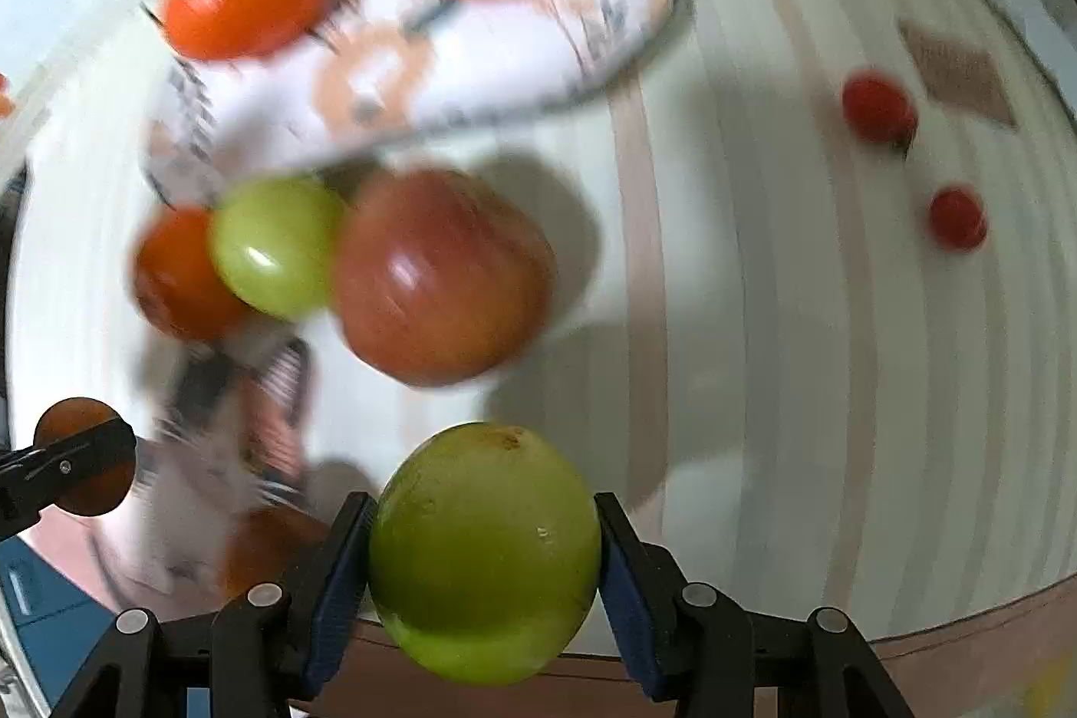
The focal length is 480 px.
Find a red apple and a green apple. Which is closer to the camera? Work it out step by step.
Red apple: pixel (442, 274), depth ≈ 10.9 cm
Green apple: pixel (485, 548), depth ≈ 8.1 cm
Depths: 8.1 < 10.9
Closer to the camera: green apple
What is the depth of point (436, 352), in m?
0.121
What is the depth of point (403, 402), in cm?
17.6
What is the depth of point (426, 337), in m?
0.117
